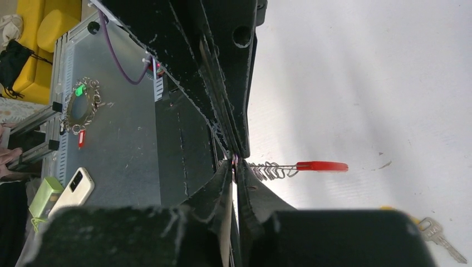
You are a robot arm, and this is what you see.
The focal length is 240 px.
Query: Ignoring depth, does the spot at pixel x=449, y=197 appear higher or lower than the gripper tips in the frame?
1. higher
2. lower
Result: 2.
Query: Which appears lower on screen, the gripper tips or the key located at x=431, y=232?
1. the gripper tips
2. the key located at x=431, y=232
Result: 2.
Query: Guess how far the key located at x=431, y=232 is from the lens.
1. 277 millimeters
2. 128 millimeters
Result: 1.
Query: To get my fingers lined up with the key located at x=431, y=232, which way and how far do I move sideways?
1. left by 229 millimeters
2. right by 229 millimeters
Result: 2.
